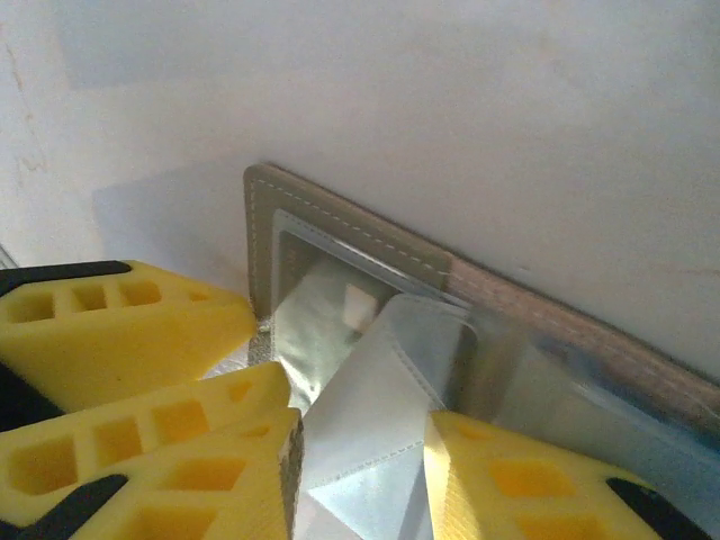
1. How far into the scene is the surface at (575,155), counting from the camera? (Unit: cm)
6.4 centimeters
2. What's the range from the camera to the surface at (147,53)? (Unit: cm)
12.4 centimeters
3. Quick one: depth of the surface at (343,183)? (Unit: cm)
9.6 centimeters
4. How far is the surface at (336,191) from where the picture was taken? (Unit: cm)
9.9 centimeters
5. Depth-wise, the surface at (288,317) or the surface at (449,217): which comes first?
the surface at (449,217)
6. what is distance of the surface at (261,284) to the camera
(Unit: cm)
12.9 centimeters
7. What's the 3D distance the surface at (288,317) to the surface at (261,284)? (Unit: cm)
1.3 centimeters
